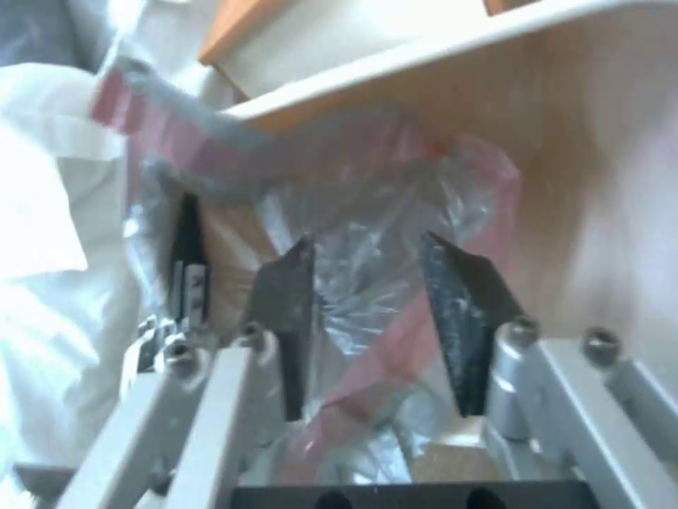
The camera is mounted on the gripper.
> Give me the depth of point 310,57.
about 437 millimeters
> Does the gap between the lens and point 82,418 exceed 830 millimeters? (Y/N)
N
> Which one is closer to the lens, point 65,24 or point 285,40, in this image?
point 285,40
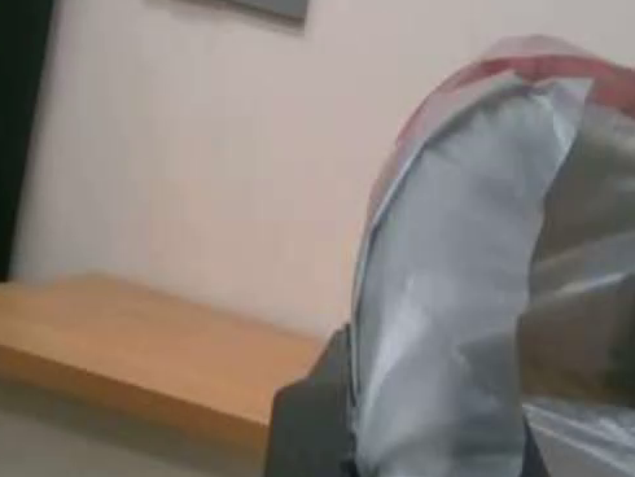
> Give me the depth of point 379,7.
about 646 millimeters
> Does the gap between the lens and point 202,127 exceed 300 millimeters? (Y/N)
Y
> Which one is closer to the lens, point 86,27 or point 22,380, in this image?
point 22,380
